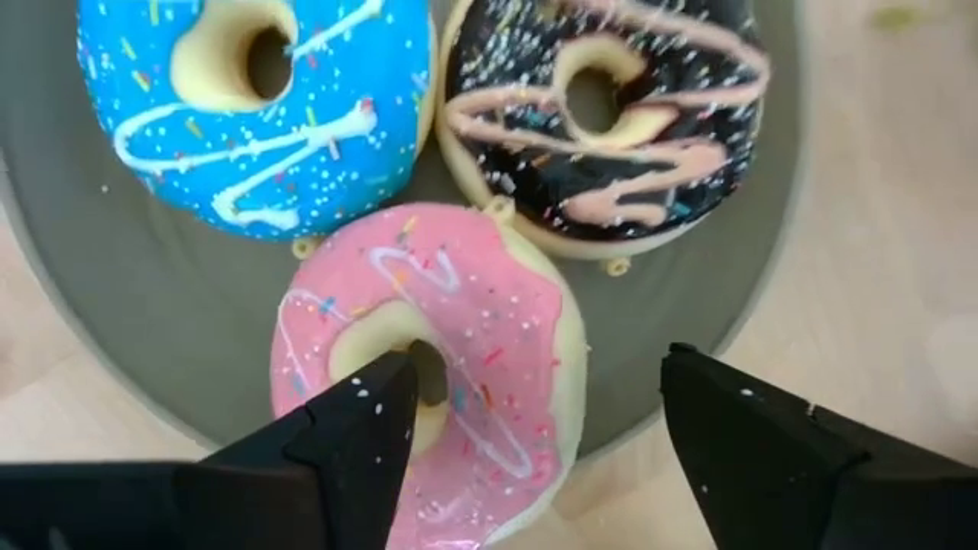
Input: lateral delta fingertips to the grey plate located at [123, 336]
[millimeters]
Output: 111 mm left
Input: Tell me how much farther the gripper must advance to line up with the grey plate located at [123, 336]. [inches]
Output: 0.9 in
